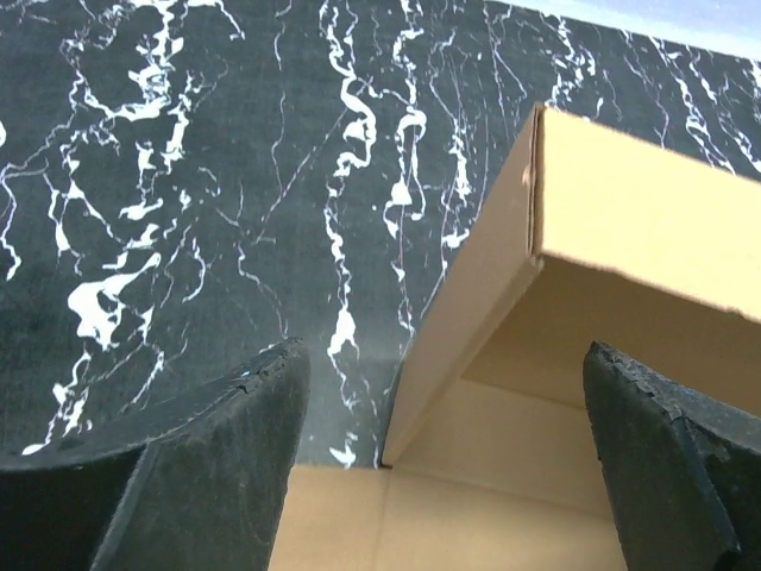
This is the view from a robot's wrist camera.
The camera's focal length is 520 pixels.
Q1. I need the approach-axis distance from the fingertips to the cardboard at column 635, row 250.
A1. About 1.5 centimeters.

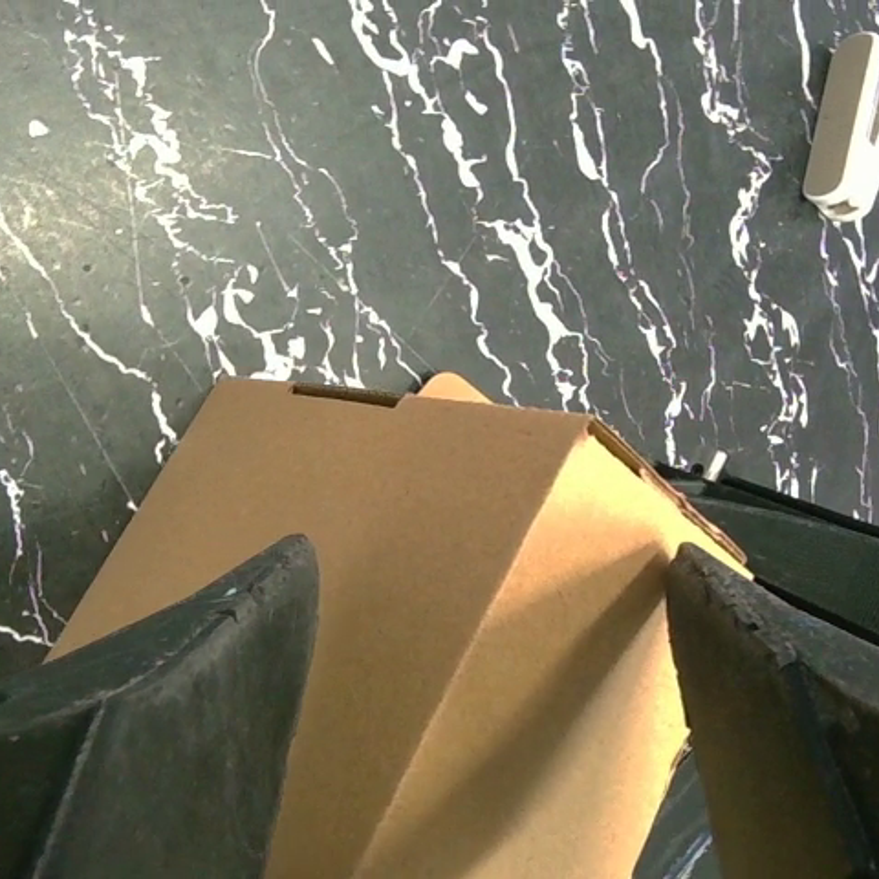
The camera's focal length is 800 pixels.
Q2. I need the approach-axis distance from the fingertips to the clip at column 867, row 86.
A2. About 37.8 centimeters.

